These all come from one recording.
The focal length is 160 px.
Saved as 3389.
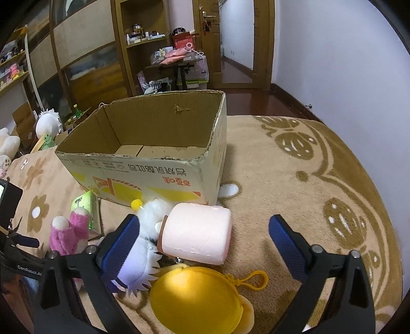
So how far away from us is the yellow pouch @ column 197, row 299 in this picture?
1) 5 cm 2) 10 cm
2)

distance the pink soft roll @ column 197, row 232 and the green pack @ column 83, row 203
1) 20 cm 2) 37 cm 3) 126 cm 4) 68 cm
1)

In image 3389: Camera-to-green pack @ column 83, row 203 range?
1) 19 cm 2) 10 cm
1)

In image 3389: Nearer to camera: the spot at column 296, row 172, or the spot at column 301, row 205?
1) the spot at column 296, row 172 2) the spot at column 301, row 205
2)

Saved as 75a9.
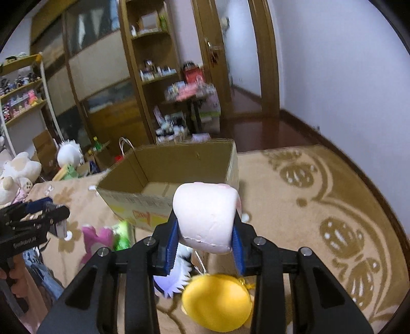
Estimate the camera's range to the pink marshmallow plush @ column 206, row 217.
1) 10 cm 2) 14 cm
1)

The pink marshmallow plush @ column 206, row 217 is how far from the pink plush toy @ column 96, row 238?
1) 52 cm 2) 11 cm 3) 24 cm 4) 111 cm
3)

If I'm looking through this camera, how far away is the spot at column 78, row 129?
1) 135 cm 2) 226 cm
1)

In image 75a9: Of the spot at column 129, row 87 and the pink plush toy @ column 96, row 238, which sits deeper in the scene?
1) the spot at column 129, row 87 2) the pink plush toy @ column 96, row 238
1)

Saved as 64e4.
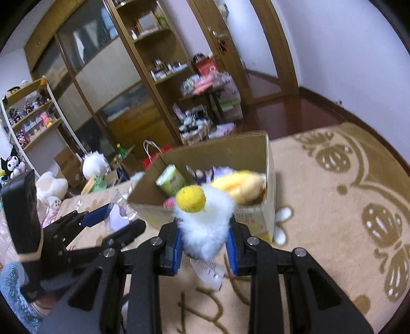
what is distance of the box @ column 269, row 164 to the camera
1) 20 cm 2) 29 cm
1)

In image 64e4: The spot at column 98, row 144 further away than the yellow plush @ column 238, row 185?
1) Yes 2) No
1)

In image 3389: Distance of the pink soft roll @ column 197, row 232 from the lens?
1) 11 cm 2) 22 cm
1)

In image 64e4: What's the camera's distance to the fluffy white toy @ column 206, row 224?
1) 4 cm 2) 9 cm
2)

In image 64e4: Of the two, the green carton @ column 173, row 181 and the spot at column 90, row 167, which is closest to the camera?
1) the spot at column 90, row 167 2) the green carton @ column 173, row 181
2)

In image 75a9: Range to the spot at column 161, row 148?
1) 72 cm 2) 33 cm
2)

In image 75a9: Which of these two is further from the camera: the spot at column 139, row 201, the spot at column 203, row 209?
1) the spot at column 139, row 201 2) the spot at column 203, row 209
1)

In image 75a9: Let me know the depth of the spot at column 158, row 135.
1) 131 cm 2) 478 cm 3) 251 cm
1)

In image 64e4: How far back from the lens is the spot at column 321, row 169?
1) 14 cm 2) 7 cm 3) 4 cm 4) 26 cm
4)

